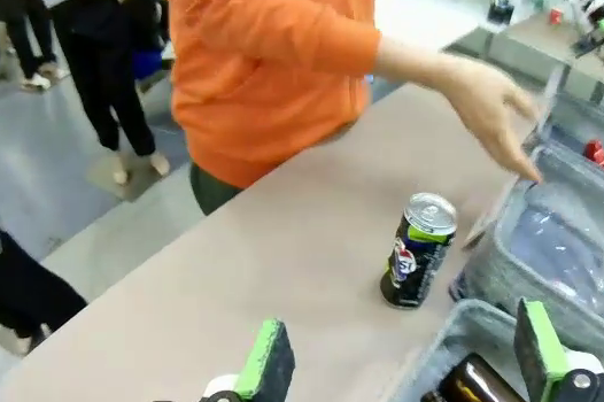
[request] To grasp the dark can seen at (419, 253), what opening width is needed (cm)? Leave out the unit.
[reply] 5.5
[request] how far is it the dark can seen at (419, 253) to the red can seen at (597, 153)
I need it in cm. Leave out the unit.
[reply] 55.2
